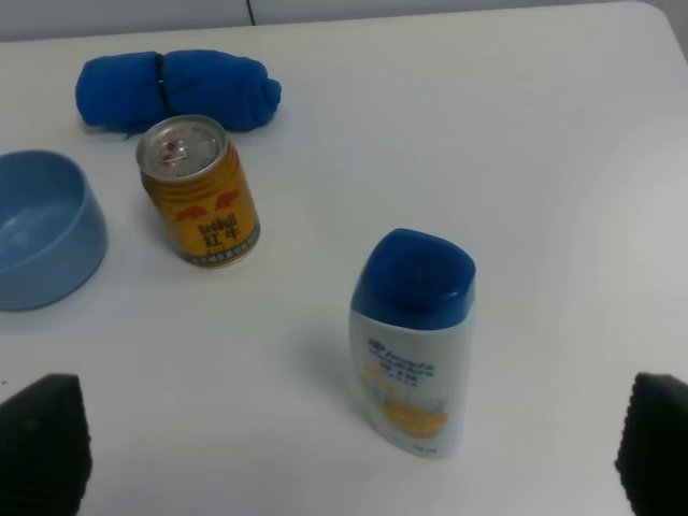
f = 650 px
Input: How far is the spot at pixel (112, 76) from where the picture was taken in millimeters?
Output: 543 mm
Input: How far is the spot at pixel (286, 68) from where the picture was taken in millimeters?
Output: 622 mm
Input: How far is the spot at pixel (410, 315) from where the picture was taken in millimeters?
Output: 263 mm
Input: How far is the spot at pixel (123, 165) from where the picture was taken in millimeters?
Output: 551 mm
Input: How far is the spot at pixel (499, 275) from where the picture was taken in millimeters?
Output: 460 mm
